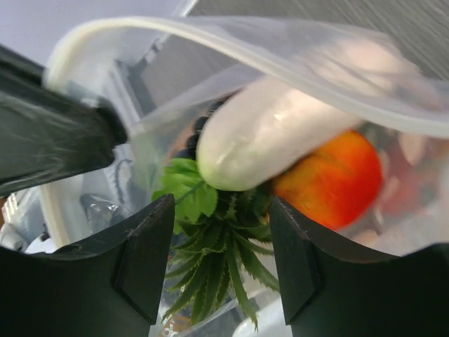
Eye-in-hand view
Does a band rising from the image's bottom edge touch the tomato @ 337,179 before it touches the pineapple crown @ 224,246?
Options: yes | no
no
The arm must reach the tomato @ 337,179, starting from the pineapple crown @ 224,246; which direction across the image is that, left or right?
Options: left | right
right
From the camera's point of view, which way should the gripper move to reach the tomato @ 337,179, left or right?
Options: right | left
right
